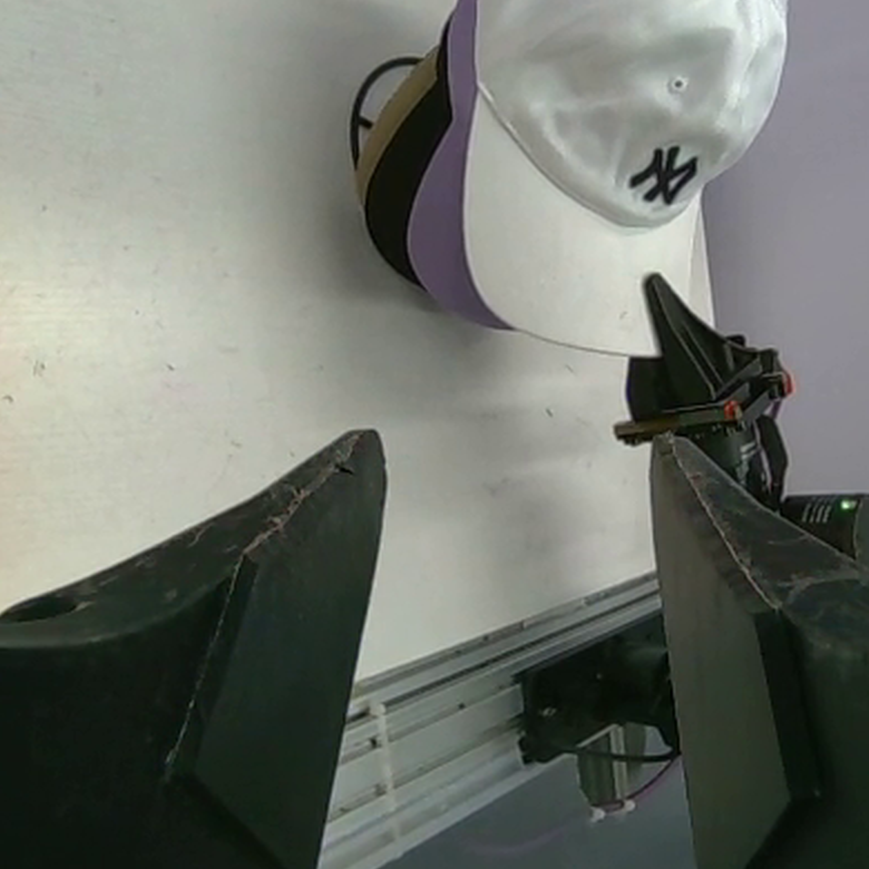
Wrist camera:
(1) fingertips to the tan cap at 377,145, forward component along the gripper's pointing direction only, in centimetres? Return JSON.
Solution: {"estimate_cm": 36}
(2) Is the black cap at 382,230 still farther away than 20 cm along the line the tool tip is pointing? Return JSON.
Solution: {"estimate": true}
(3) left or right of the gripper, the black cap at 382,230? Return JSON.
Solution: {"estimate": "left"}
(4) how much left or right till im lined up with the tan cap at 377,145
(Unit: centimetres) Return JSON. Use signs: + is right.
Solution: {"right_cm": -10}
